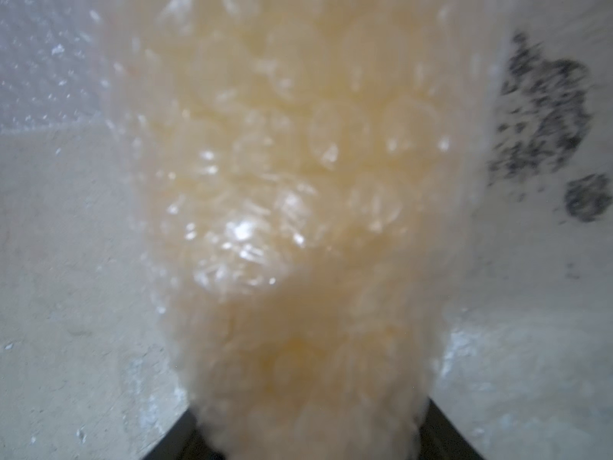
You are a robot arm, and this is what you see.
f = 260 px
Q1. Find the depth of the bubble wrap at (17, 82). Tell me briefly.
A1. Around 146 mm.

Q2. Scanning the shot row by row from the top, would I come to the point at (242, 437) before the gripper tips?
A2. No.

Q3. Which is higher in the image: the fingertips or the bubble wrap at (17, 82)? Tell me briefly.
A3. In the image, the bubble wrap at (17, 82) appears higher than the fingertips.

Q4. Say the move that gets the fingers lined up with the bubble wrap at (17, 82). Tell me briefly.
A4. 168 mm to the left and 92 mm up.

